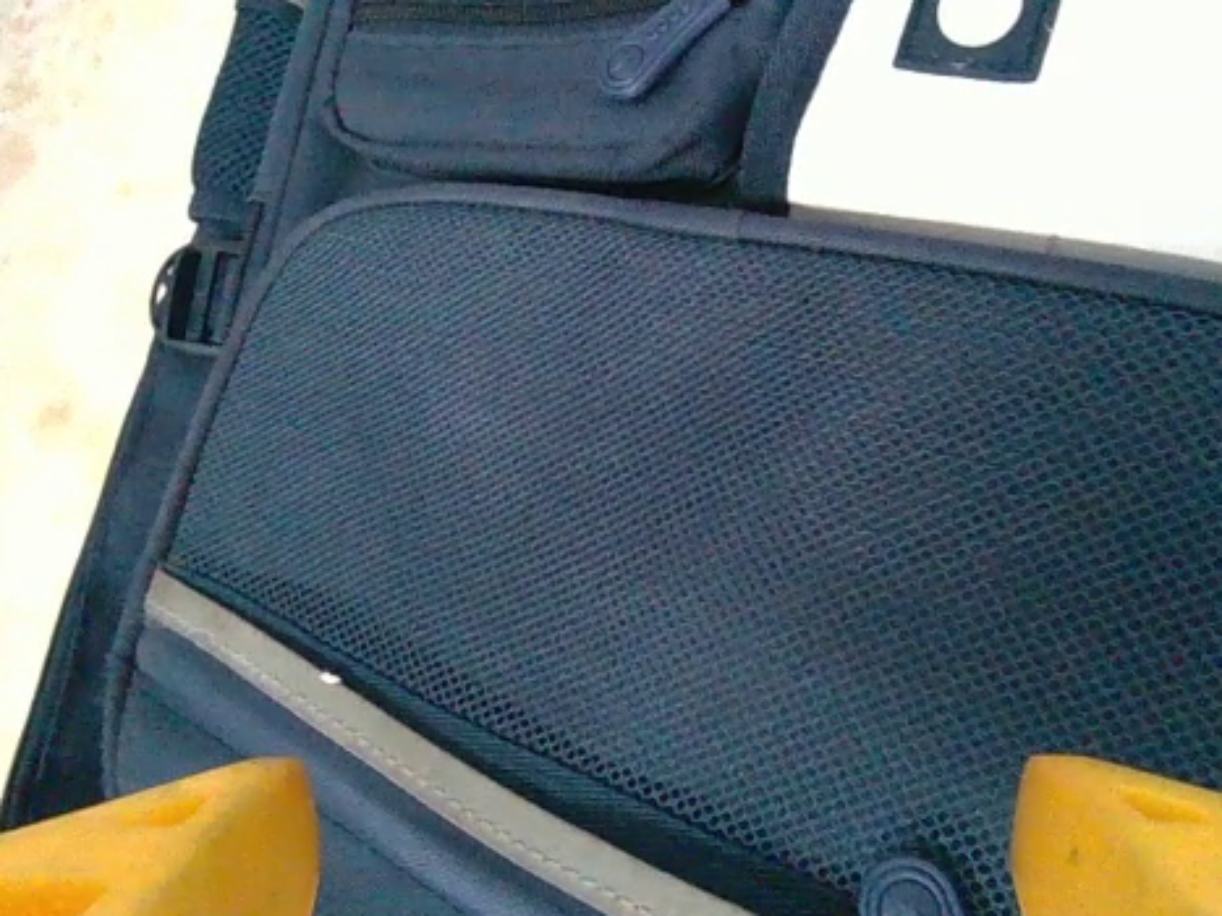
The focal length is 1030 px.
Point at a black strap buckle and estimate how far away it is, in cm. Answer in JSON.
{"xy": [197, 286], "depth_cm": 27.9}
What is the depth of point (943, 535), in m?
0.152
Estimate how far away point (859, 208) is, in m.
0.176
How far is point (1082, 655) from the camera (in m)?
0.139
